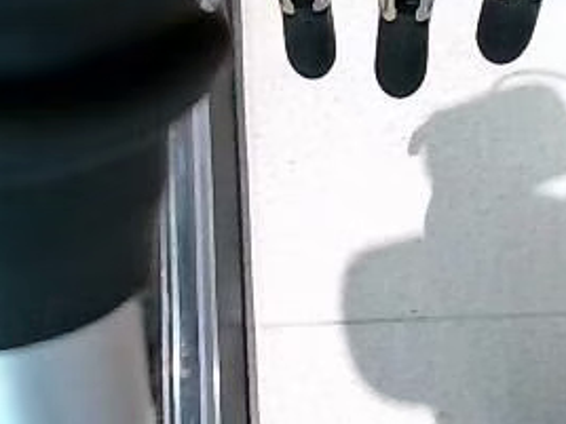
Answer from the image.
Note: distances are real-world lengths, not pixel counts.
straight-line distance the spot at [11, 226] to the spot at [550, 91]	0.62 metres
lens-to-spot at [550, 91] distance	0.61 metres
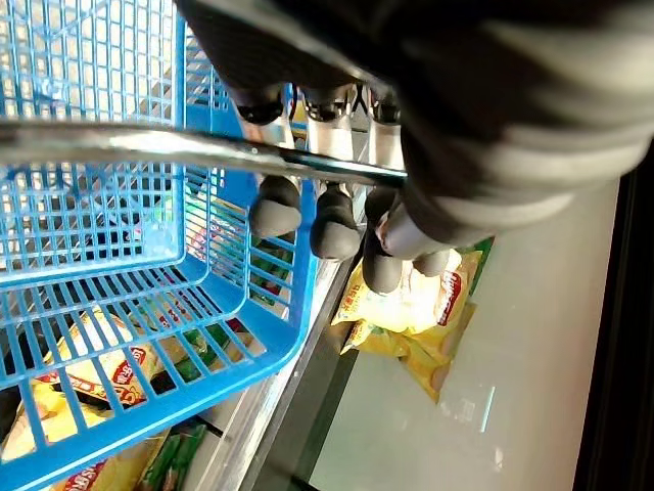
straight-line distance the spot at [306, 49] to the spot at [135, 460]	0.77 metres
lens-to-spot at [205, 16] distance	0.07 metres
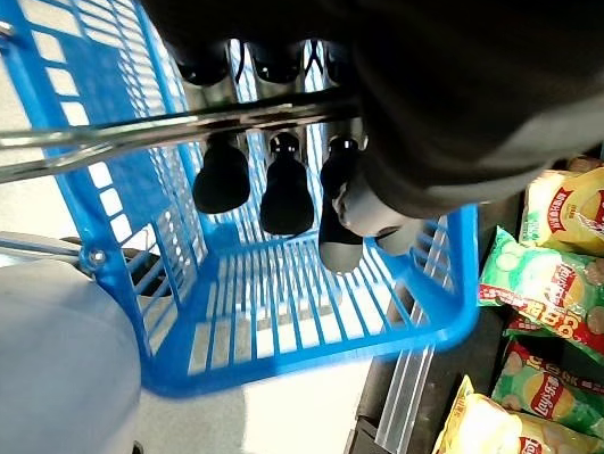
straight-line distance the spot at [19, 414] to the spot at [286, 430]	0.82 metres
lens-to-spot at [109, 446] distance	0.15 metres
